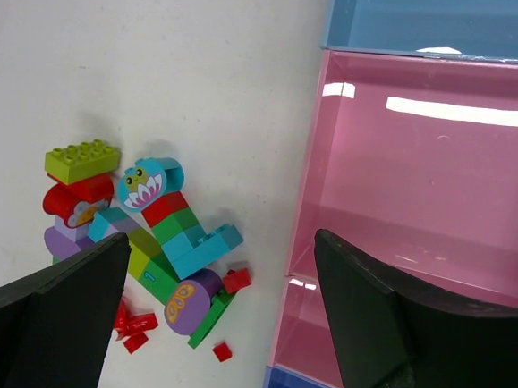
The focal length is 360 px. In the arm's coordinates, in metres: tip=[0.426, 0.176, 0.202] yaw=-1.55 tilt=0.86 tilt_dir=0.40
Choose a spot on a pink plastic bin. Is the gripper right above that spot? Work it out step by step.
Pink plastic bin: pixel (411, 170)
Going straight down, the gripper lands at: (307, 197)
Error right in the image ≈ 0.080 m
Error up in the image ≈ 0.023 m
Image right, in the arm's axes = (cos(yaw), sin(yaw)) = (cos(-1.55), sin(-1.55)) = (0.021, -1.000)
Image up, in the arm's axes = (-sin(yaw), cos(yaw)) = (1.000, 0.021)
Move = error right × image right + error up × image up = 0.080 × (0.021, -1.000) + 0.023 × (1.000, 0.021) = (0.025, -0.080) m
Target = tip + move = (0.426, 0.176) + (0.025, -0.080) = (0.451, 0.096) m
Length of the move = √(0.025² + (-0.080)²) = 0.084 m
Lined up (within 0.02 m)? 0.084 ≥ 0.02, so no
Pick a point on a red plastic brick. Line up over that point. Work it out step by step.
Red plastic brick: pixel (171, 203)
Going straight down, the gripper lands at: (307, 197)
Error right in the image ≈ -0.124 m
Error up in the image ≈ -0.006 m
Image right, in the arm's axes = (cos(yaw), sin(yaw)) = (cos(-1.55), sin(-1.55)) = (0.021, -1.000)
Image up, in the arm's axes = (-sin(yaw), cos(yaw)) = (1.000, 0.021)
Move = error right × image right + error up × image up = -0.124 × (0.021, -1.000) + (-0.006) × (1.000, 0.021) = (-0.009, 0.124) m
Target = tip + move = (0.426, 0.176) + (-0.009, 0.124) = (0.417, 0.300) m
Length of the move = √((-0.009)² + 0.124²) = 0.124 m
Lined up to begin with (within 0.02 m)? 0.124 ≥ 0.02, so no
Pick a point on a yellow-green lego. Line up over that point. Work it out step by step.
Yellow-green lego: pixel (73, 164)
Going straight down, the gripper lands at: (307, 197)
Error right in the image ≈ -0.199 m
Error up in the image ≈ 0.032 m
Image right, in the arm's axes = (cos(yaw), sin(yaw)) = (cos(-1.55), sin(-1.55)) = (0.021, -1.000)
Image up, in the arm's axes = (-sin(yaw), cos(yaw)) = (1.000, 0.021)
Move = error right × image right + error up × image up = -0.199 × (0.021, -1.000) + 0.032 × (1.000, 0.021) = (0.028, 0.200) m
Target = tip + move = (0.426, 0.176) + (0.028, 0.200) = (0.454, 0.376) m
Length of the move = √(0.028² + 0.200²) = 0.202 m
Lined up to begin with (within 0.02 m)? 0.202 ≥ 0.02, so no
